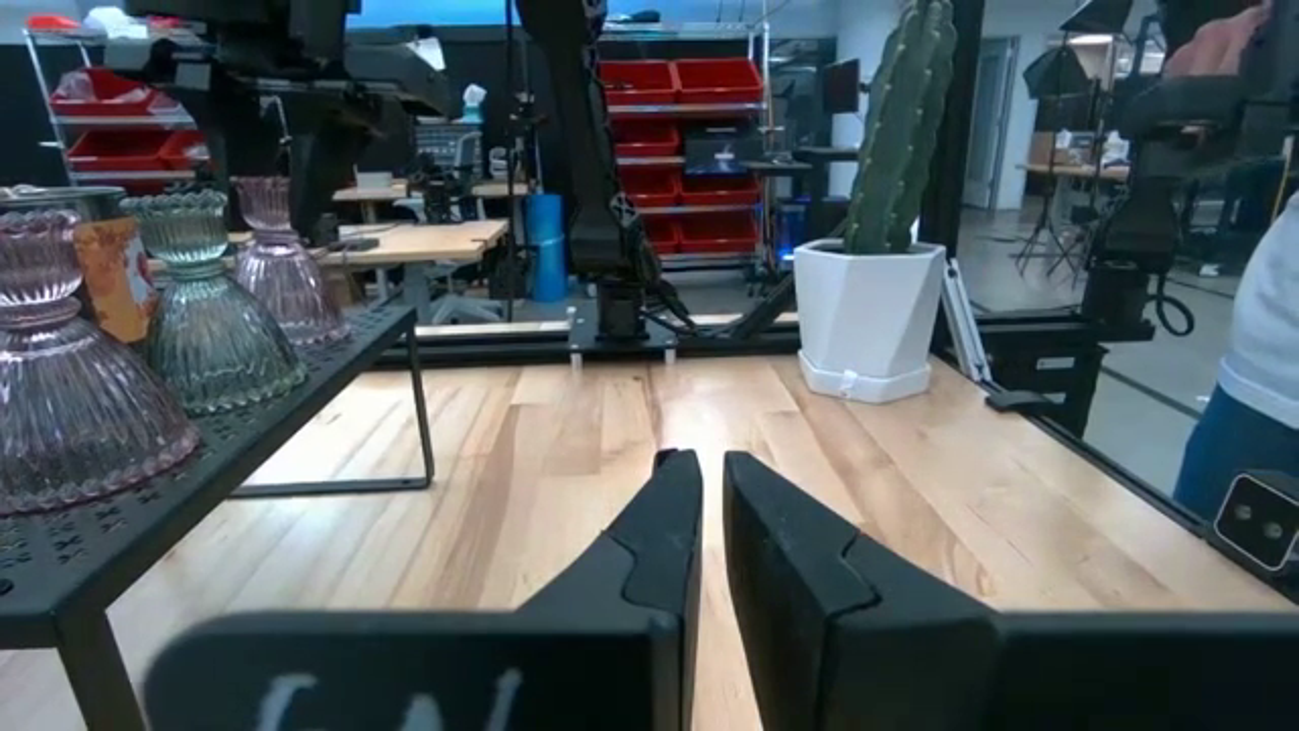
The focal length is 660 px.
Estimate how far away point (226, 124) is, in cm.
36.3
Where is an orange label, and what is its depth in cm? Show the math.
Position in the image: (110, 250)
Endpoints: (101, 222), (135, 339)
Size in pixels = √((135 - 101)² + (339 - 222)²) = 122 px
Real size ≈ 5.1 cm
Depth = focal length × real size / size in pixels = 660 × 5.1 / 122 = 27.6 cm
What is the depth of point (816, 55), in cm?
440.9
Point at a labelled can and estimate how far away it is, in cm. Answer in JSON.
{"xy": [118, 295], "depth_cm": 27.7}
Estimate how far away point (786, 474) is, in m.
0.503
